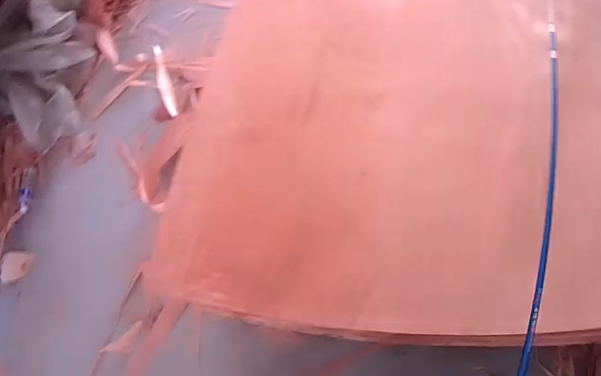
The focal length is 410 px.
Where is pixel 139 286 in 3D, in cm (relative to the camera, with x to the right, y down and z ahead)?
(-59.5, 37.9, 139.3)

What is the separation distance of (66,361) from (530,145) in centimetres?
184.8

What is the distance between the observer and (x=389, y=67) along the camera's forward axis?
94.8 centimetres

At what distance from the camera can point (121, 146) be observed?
1.74 meters

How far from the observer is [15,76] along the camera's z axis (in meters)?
1.66

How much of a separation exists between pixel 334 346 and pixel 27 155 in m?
1.71

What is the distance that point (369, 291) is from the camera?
781 mm

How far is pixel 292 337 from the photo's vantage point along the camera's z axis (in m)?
1.24

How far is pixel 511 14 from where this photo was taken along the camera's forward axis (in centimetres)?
95.4

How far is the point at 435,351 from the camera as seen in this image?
4.008 ft

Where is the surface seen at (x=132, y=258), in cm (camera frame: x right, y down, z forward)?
(-63.3, 28.2, 142.9)

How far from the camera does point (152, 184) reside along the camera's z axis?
5.173ft

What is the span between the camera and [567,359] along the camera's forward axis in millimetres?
1132

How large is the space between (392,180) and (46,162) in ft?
5.68

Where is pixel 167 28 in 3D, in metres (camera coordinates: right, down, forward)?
(-0.724, -0.819, 1.955)
